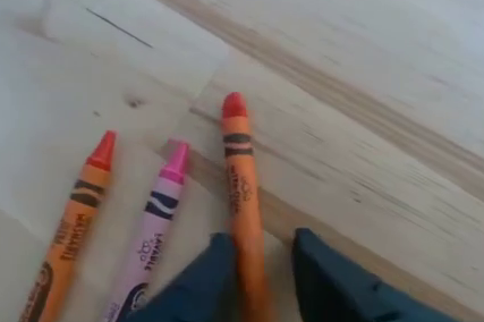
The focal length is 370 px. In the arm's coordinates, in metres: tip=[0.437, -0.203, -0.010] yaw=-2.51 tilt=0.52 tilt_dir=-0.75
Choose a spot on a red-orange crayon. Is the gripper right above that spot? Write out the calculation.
Red-orange crayon: pixel (242, 187)
Going straight down, the gripper lands at: (270, 249)
Error right in the image ≈ -0.007 m
Error up in the image ≈ 0.016 m
Image right, in the arm's axes = (cos(yaw), sin(yaw)) = (cos(-2.51), sin(-2.51)) = (-0.807, -0.590)
Image up, in the arm's axes = (-sin(yaw), cos(yaw)) = (0.590, -0.807)
Move = error right × image right + error up × image up = -0.007 × (-0.807, -0.590) + 0.016 × (0.590, -0.807) = (0.015, -0.009) m
Goal = tip + move = (0.437, -0.203) + (0.015, -0.009) = (0.452, -0.212) m
Length of the move = √(0.015² + (-0.009)²) = 0.017 m
Lined up (within 0.02 m)? 0.017 < 0.02, so yes
